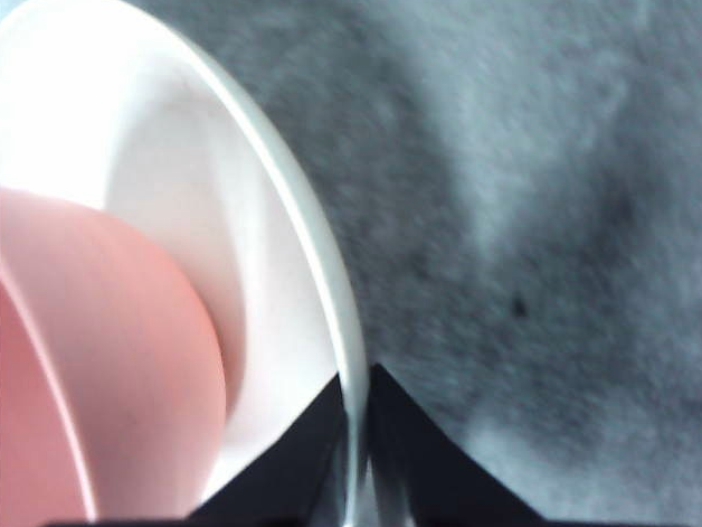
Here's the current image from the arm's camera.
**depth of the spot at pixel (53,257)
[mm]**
107

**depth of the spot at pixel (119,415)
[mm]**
101

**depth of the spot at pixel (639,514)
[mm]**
94

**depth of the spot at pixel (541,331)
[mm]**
101

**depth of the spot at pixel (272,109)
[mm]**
141

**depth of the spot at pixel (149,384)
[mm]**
109

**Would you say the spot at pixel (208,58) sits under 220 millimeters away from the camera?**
Yes.

